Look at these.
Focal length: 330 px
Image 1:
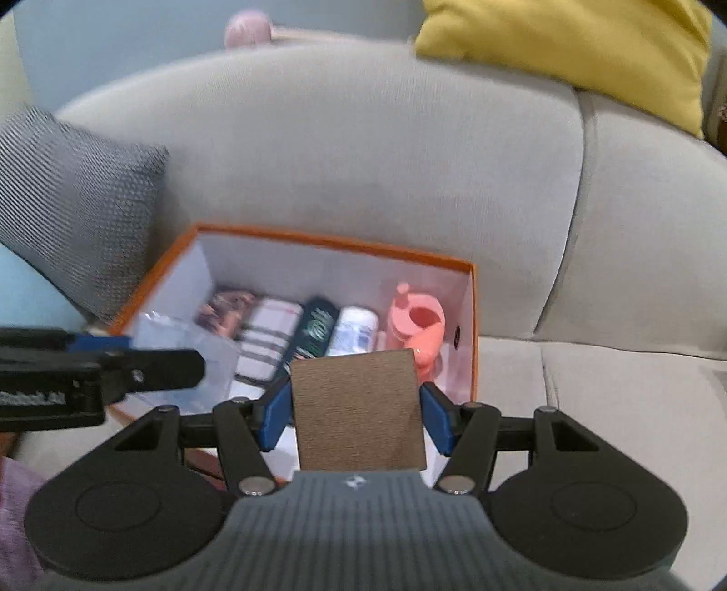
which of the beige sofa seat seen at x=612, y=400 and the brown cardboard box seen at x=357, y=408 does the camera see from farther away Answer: the beige sofa seat
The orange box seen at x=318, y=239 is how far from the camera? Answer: 30.7 cm
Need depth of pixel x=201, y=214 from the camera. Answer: 38.2 cm
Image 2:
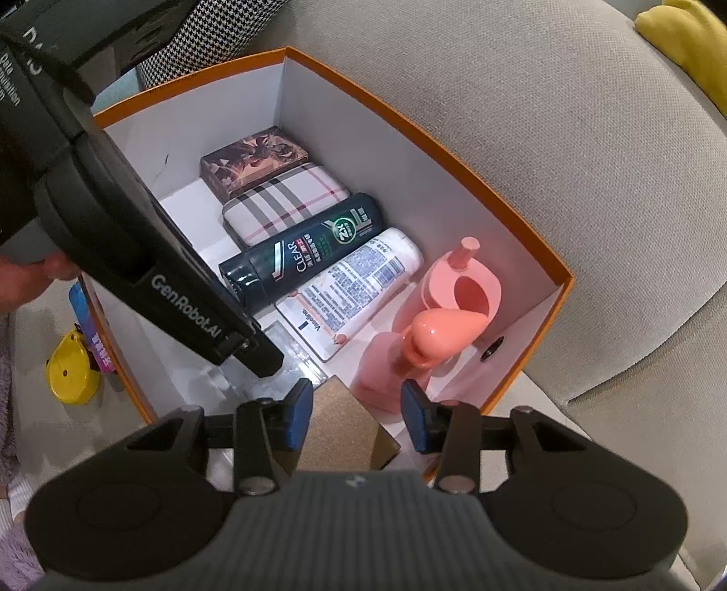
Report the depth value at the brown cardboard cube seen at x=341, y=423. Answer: 18.3 cm
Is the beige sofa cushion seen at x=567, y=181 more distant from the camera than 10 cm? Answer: yes
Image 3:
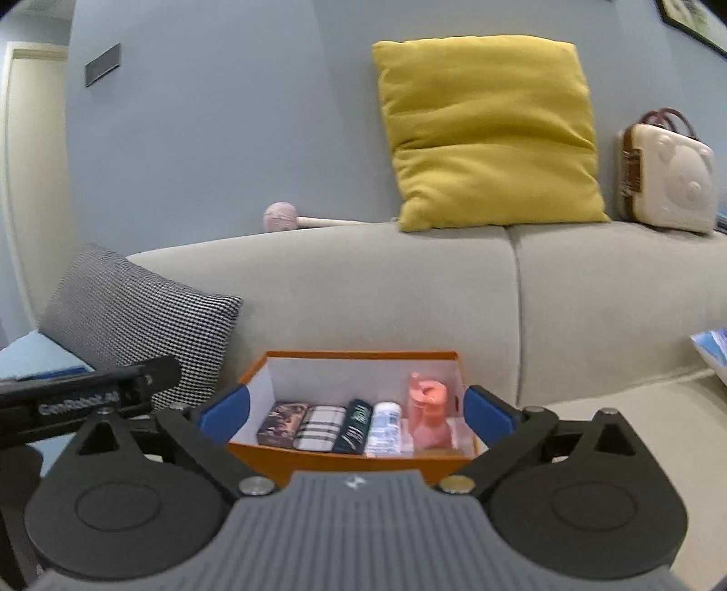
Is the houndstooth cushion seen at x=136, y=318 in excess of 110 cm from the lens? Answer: no
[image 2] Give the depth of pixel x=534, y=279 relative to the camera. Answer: 19.6 cm
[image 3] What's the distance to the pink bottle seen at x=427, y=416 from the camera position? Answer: 39.6 cm
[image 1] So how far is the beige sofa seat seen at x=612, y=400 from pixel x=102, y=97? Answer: 84.4 cm
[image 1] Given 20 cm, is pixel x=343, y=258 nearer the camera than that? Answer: no
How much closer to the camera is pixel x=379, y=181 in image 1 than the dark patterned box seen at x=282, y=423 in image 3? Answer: 15.1 cm
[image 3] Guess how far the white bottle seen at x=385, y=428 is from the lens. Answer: 46.1 cm
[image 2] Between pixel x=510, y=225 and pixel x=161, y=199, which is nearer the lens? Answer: pixel x=510, y=225
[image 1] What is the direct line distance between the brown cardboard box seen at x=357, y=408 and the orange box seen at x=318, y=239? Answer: 21.2 cm
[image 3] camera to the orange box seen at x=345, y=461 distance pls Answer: 28.6 cm
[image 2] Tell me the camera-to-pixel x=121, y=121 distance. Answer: 17.5 cm
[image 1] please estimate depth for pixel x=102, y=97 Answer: 35.3 cm
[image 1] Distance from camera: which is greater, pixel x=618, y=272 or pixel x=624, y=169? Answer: pixel x=618, y=272
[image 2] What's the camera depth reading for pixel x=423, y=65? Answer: 22.9 cm
